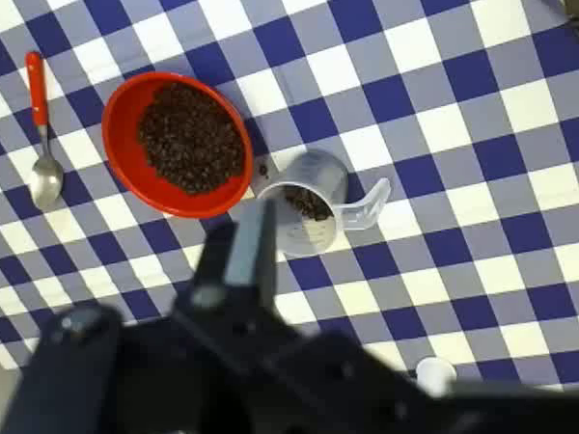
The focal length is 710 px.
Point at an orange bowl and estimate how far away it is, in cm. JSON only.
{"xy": [128, 102], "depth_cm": 71.1}
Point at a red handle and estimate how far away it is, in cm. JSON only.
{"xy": [35, 64], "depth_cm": 75.7}
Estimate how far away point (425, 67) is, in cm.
65.0
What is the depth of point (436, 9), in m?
0.623
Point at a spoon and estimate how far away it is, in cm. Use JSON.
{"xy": [47, 172], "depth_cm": 81.8}
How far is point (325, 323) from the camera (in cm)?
82.2
